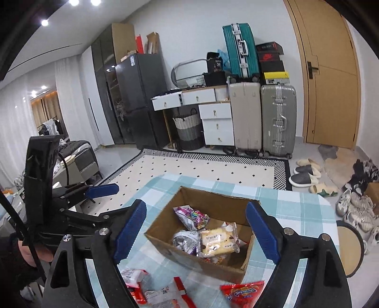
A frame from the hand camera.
please estimate depth for the spot at pixel (95, 79)
Options: 209 centimetres | 383 centimetres | 703 centimetres | 114 centimetres
209 centimetres
how far away is the spot at pixel (149, 154) from the camera in this shot
Options: 216 centimetres | 79 centimetres | 130 centimetres
216 centimetres
What's the range from the camera to the spot at pixel (73, 176)?
Options: 449 centimetres | 214 centimetres | 945 centimetres | 102 centimetres
102 centimetres
How far into the scene is the spot at pixel (305, 202), counting from the camera?
Options: 23 centimetres | 35 centimetres
35 centimetres
